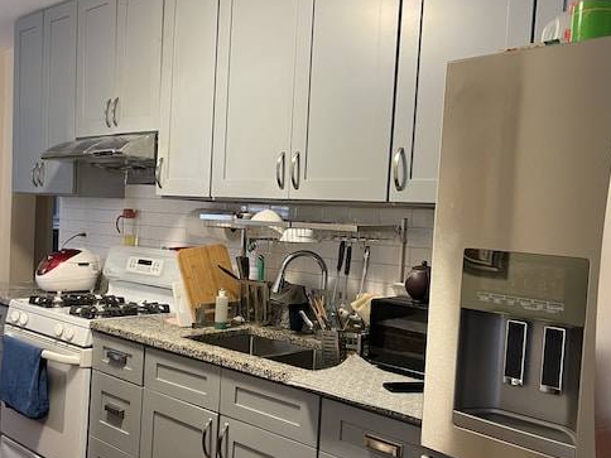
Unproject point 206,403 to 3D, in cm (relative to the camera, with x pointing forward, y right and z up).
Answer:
(215, -35, -61)

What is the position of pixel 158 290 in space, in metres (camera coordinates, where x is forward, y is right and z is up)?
(3.08, -0.73, -0.31)

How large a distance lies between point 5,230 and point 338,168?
3448mm

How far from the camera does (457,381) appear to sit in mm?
1316

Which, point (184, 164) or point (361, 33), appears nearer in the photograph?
point (361, 33)

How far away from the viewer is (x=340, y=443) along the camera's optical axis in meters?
1.76

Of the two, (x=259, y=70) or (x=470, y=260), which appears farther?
(x=259, y=70)

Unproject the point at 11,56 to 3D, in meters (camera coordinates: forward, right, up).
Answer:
(4.66, -2.19, 1.29)

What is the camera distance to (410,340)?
2005 millimetres

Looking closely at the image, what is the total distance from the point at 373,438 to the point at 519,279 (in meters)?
0.69

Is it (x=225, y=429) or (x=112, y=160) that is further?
(x=112, y=160)

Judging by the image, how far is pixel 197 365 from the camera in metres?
2.18

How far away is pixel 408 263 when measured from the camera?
240 centimetres

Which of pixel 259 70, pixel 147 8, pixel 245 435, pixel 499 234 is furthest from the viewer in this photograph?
pixel 147 8

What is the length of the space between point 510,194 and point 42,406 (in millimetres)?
2306

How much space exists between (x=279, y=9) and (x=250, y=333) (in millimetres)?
1297

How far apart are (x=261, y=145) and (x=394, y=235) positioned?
63 cm

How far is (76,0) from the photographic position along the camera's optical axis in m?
3.39

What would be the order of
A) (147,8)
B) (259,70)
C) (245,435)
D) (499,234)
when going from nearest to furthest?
1. (499,234)
2. (245,435)
3. (259,70)
4. (147,8)

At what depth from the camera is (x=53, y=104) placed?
3.52 meters

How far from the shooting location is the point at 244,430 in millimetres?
2025

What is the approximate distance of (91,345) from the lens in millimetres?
2621

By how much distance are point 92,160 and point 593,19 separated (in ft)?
8.75
